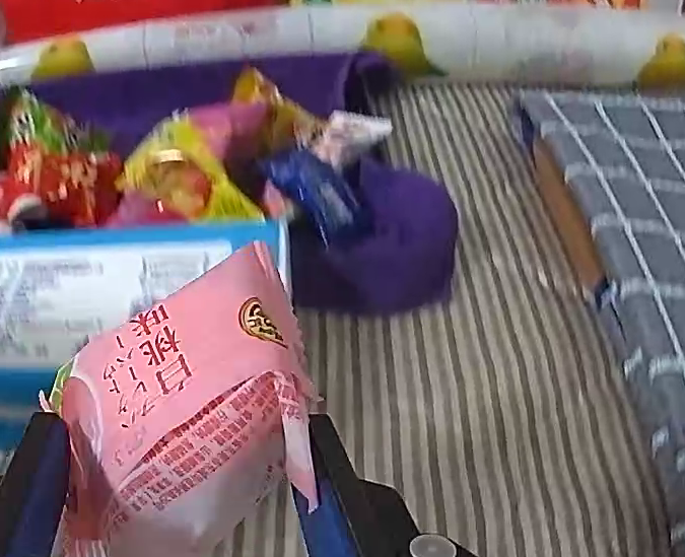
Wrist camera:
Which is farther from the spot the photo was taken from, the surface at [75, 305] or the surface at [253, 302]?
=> surface at [75, 305]
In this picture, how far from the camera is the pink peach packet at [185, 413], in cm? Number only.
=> 10.9
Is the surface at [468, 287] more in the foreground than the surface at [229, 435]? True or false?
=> False.
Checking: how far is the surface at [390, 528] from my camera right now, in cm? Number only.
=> 8.9
